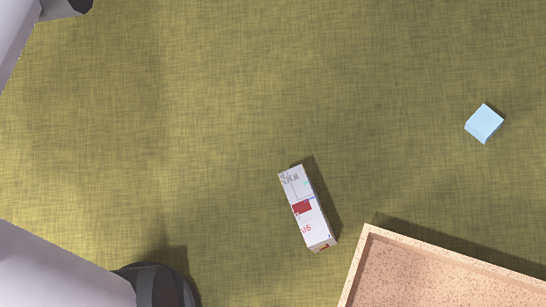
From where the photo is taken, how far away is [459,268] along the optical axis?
856 mm

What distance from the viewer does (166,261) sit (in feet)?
3.02

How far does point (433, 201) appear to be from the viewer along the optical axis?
88.1 centimetres

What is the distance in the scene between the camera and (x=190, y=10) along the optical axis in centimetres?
98.7

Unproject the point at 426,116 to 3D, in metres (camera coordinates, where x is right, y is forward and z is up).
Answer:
(0.187, 0.904, 0.045)

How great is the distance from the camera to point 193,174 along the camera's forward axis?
937 mm

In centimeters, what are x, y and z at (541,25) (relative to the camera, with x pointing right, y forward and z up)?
(32.6, 90.5, 15.5)

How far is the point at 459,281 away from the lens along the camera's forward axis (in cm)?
85.3

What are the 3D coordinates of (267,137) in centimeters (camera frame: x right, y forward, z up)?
(-0.7, 93.2, 2.0)

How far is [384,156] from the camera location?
90.2cm

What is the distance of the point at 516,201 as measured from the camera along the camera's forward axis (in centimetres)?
86.5

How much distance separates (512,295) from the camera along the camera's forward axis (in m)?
0.84
